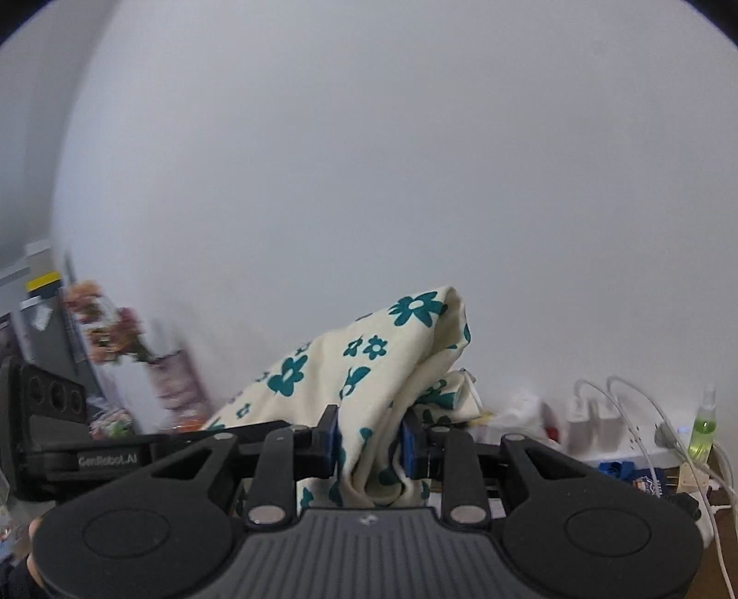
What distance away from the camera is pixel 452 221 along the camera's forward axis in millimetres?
361

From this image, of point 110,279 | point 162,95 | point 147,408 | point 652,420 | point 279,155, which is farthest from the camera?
point 147,408

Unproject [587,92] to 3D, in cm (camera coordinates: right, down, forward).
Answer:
(20.3, -22.2, 20.7)

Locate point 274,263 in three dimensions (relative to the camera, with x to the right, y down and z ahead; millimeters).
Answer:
(-151, -118, 549)

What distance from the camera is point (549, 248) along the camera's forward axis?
30.4 cm

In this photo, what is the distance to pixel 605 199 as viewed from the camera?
0.25 metres

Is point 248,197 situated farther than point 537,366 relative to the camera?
Yes

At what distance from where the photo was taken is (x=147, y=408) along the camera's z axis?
138.7 centimetres

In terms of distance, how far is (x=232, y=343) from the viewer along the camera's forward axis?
69.9cm

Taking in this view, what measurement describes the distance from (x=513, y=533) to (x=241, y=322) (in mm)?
666

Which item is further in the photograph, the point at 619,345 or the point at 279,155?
the point at 279,155

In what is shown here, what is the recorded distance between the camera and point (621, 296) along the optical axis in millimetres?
271

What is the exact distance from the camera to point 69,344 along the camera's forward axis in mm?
2098

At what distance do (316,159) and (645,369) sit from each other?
483 mm

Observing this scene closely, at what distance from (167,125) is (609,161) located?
84.4cm

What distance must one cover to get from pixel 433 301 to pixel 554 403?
0.33 m

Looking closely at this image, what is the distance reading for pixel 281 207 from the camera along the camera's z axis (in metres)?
0.50

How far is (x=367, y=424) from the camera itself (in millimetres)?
100

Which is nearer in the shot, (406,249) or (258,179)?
(406,249)

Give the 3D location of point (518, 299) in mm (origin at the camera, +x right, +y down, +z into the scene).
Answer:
(165, -38, 351)

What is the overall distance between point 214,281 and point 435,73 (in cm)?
56.3

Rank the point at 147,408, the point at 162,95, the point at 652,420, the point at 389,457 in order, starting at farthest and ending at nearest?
the point at 147,408
the point at 162,95
the point at 652,420
the point at 389,457

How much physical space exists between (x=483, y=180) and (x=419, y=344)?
0.28m
